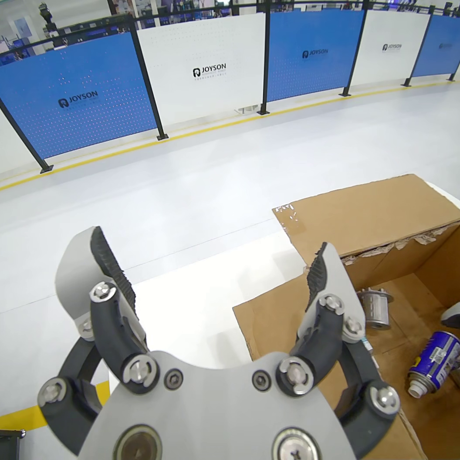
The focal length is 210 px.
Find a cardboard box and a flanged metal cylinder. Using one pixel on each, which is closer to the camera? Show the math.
Cardboard box: pixel (398, 237), depth ≈ 29.6 cm
Flanged metal cylinder: pixel (375, 302), depth ≈ 35.7 cm
Compare the depths: 29.6 < 35.7
Closer: cardboard box
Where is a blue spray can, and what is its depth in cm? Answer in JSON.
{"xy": [431, 368], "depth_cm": 27.6}
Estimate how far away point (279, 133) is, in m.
2.421
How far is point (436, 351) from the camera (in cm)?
29.0
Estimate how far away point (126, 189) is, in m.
1.978
